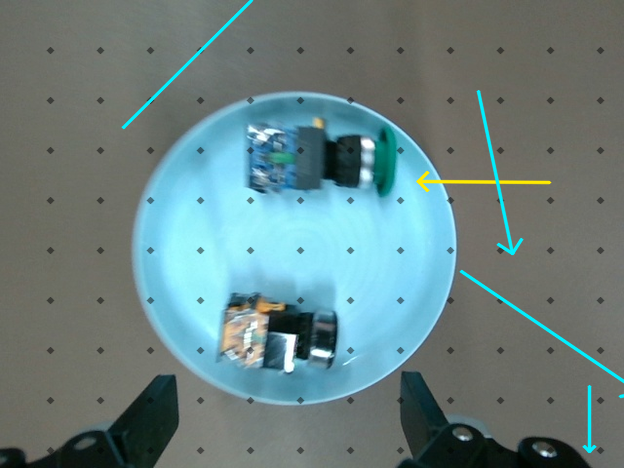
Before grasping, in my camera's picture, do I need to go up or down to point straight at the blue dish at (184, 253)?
up
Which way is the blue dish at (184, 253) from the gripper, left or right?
left
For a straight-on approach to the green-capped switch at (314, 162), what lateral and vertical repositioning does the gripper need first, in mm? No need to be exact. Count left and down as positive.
[-10, -98]
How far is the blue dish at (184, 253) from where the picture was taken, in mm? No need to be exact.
227
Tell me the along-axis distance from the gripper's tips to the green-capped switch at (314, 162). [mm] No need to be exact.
39
